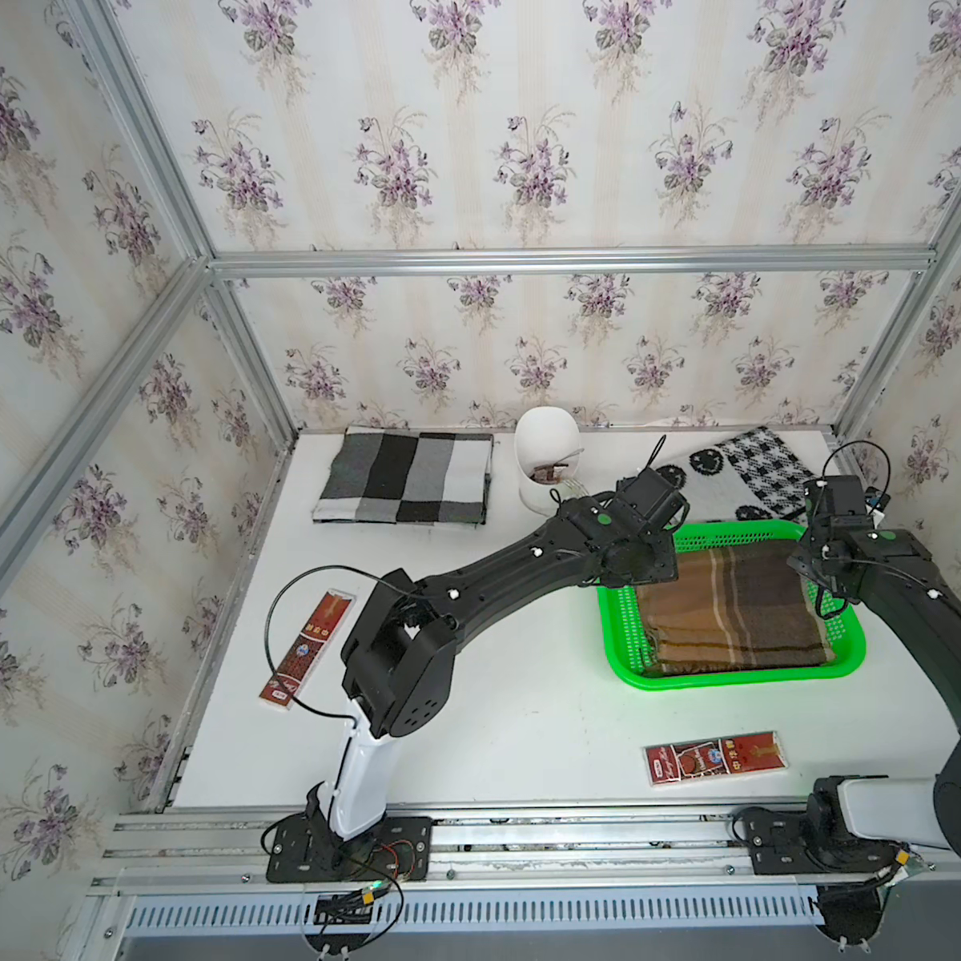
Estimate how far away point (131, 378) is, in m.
0.756
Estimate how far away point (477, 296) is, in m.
1.051
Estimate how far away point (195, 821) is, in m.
0.778
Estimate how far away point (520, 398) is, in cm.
121.5
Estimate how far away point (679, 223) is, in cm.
95.9
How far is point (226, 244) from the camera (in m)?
0.950
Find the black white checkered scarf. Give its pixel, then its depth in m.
(377, 476), 1.122 m
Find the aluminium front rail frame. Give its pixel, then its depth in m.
(503, 870), 0.737 m
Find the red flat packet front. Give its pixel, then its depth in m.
(753, 752), 0.809 m
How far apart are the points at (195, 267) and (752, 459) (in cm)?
101.0
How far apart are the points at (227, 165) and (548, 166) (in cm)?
47.6
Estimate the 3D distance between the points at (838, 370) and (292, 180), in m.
1.043
